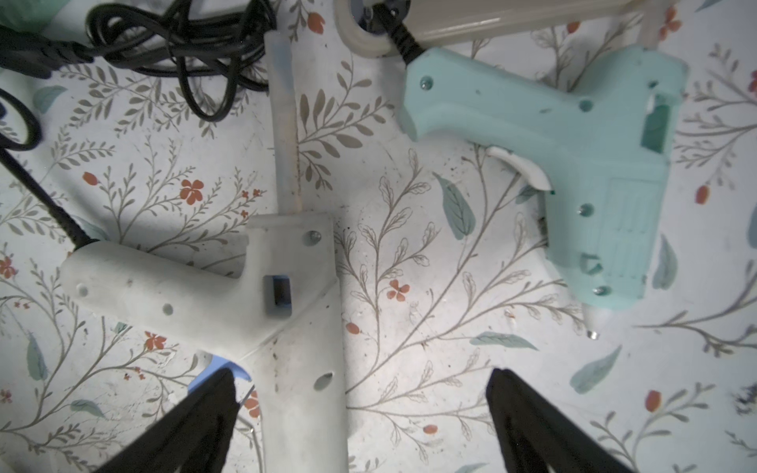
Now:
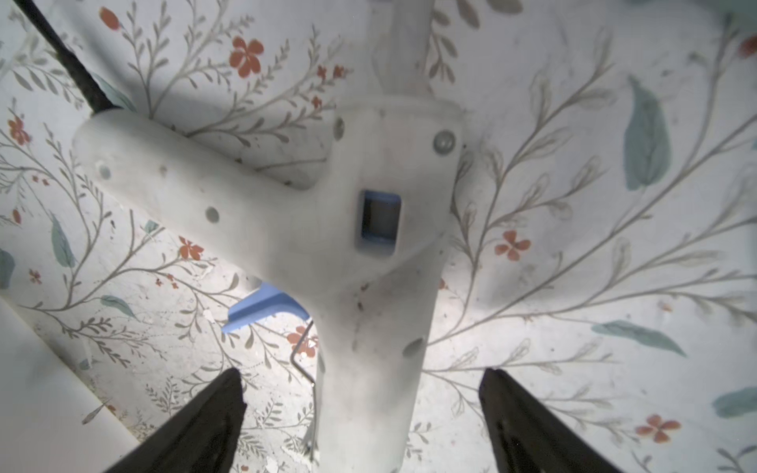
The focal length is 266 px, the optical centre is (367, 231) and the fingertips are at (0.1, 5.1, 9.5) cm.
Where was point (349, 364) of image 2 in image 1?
[275, 404]
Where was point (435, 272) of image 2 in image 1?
[326, 321]
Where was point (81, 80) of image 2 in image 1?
[66, 225]
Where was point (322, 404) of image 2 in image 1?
[265, 449]
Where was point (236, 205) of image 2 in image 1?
[185, 298]
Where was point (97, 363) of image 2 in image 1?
out of view
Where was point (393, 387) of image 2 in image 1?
[312, 418]
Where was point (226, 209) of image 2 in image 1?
[178, 303]
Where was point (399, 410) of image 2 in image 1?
[324, 440]
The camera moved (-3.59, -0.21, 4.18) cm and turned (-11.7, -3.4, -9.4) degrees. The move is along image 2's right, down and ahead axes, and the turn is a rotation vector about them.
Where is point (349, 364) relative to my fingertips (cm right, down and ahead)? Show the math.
Match in image 1: (275, 404)
Lens distortion: small
With the camera's turn undone = (275, 404) rotated by (11.7, 3.4, 9.4) degrees = (280, 319)
Disparity in x = 280 − 349 = -69 px
Pixels from centre = 280 − 367 = -87 px
Depth = (focal length × move right − pixels from centre × move ahead) / disparity = (266 × (-3.59) − (-87) × 4.18) / (-69) = (-954.94 − (-363.66)) / (-69) = -591.28 / (-69) = 8.6 cm
Right of the camera ≈ -0.6 cm
Down from the camera ≈ 4.0 cm
Offset = (right, down, depth) − fingertips = (-0.6, 4.0, 8.6) − (0.1, 5.1, 9.5) = (-0.7, -1.1, -0.9) cm
Would closing now pinch that exact spot? maybe
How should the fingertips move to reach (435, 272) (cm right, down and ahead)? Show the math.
Match in image 1: (326, 321)
Lens distortion: small
With the camera's turn undone = (326, 321) rotated by (11.7, 3.4, 9.4) degrees = (334, 257)
Disparity in x = 334 − 435 = -101 px
Pixels from centre = 334 − 367 = -33 px
Depth = (focal length × move right − pixels from centre × move ahead) / disparity = (266 × (-3.59) − (-33) × 4.18) / (-101) = (-954.94 − (-137.94)) / (-101) = -817 / (-101) = 8.1 cm
Right of the camera ≈ 2.1 cm
Down from the camera ≈ 1.1 cm
Offset = (right, down, depth) − fingertips = (2.1, 1.1, 8.1) − (0.1, 5.1, 9.5) = (2.0, -4.0, -1.4) cm
Would closing now pinch that exact spot? no
